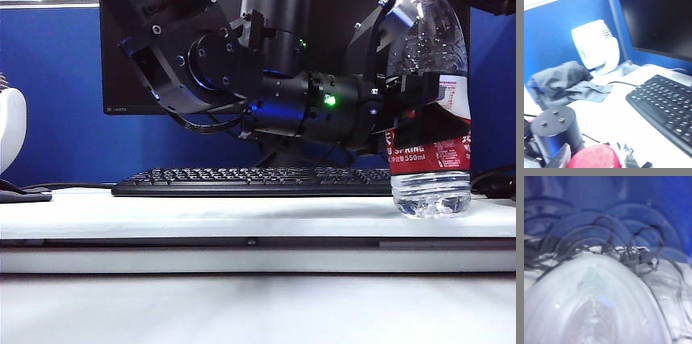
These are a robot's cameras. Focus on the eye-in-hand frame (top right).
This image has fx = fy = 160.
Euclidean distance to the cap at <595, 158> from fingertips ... 1.1 cm
